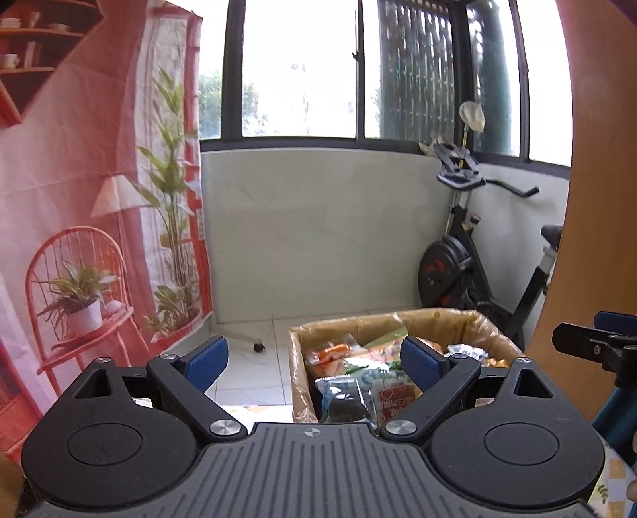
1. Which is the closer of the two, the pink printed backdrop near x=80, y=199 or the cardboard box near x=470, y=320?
cardboard box
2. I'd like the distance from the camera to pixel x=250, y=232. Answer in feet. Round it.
5
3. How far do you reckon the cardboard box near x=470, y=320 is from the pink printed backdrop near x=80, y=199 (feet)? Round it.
3
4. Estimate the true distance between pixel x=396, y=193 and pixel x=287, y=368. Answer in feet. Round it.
4
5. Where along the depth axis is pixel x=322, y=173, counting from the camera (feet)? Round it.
5
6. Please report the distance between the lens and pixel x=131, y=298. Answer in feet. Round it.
3
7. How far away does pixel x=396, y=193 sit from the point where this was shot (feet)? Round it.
6
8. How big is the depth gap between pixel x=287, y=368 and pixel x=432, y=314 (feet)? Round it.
3
